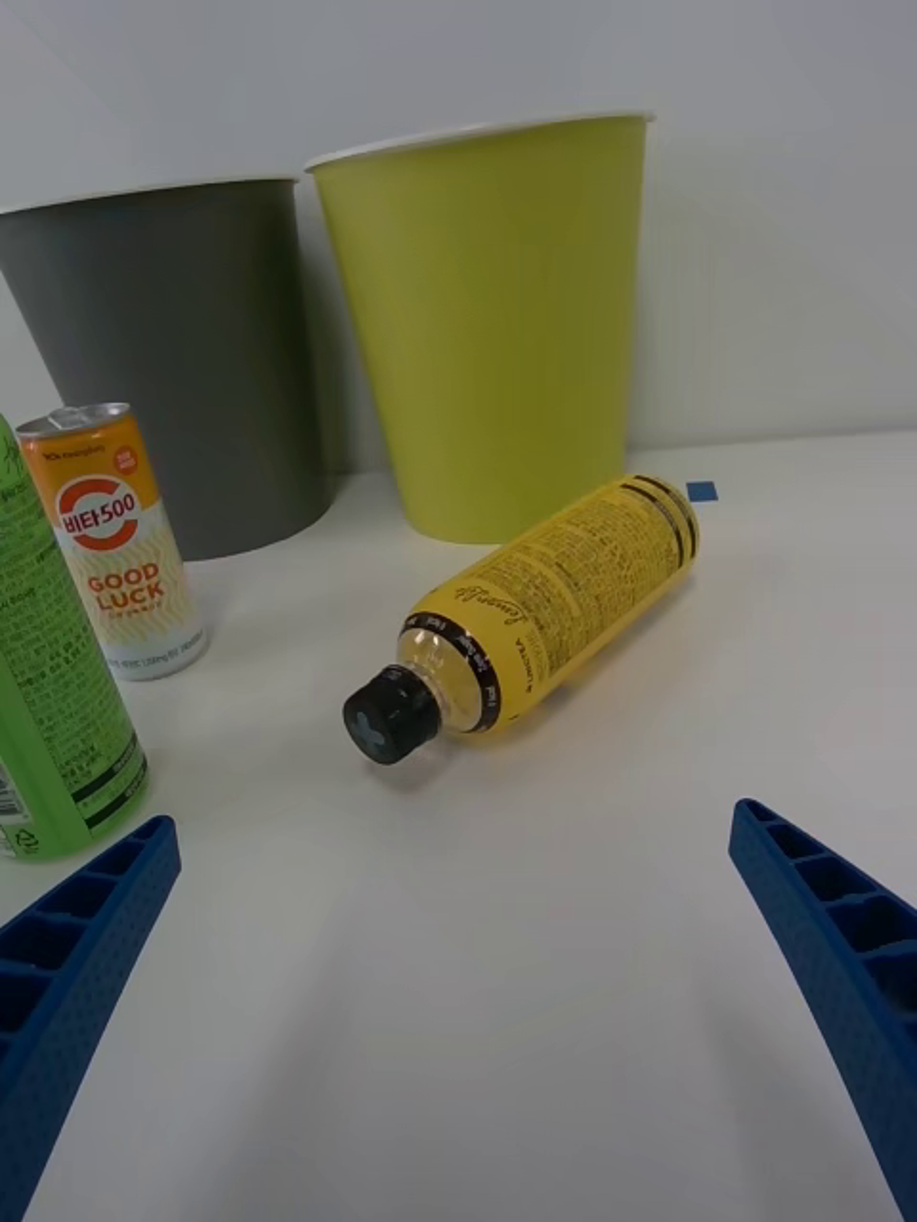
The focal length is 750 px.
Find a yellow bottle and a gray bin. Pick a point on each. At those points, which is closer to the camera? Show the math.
Yellow bottle: at (497, 638), depth ≈ 28.2 cm
Gray bin: at (205, 316), depth ≈ 45.3 cm
Comparison: 28.2 < 45.3
Answer: yellow bottle
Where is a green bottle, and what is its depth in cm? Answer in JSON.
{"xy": [71, 757], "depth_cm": 27.0}
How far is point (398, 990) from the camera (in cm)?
21.8
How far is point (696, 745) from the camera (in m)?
0.29
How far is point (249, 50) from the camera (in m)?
0.51
